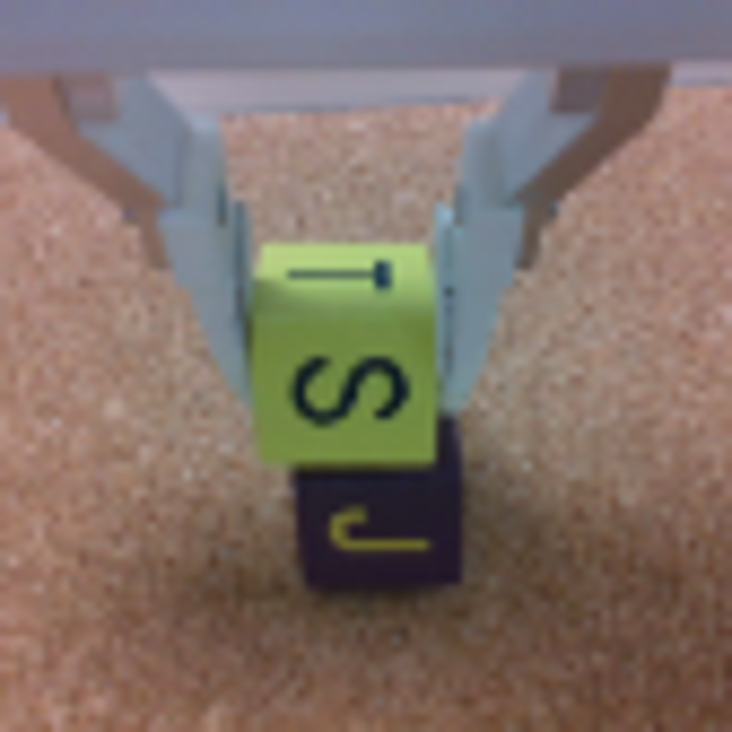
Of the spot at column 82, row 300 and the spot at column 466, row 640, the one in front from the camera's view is the spot at column 466, row 640.
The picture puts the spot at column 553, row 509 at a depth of 22 cm.
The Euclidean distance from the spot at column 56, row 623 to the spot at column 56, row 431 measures 6 cm.
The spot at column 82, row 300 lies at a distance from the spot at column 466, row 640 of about 16 cm.
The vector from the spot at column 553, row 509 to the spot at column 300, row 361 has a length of 8 cm.
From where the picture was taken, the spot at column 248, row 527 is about 23 cm away.
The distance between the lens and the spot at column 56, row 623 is 21 cm.
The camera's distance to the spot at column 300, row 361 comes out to 18 cm.
